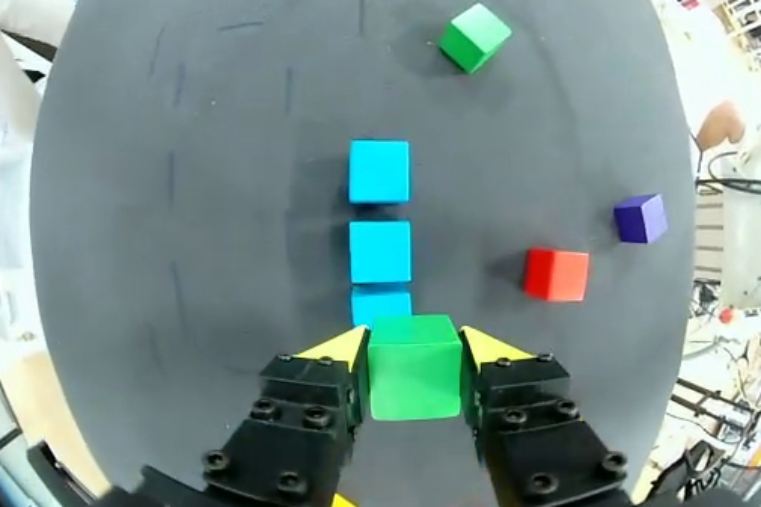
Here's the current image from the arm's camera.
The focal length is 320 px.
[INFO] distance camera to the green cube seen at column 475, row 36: 168 mm
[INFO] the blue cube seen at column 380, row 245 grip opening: 30 mm
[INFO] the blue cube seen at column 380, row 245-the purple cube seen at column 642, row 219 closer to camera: the blue cube
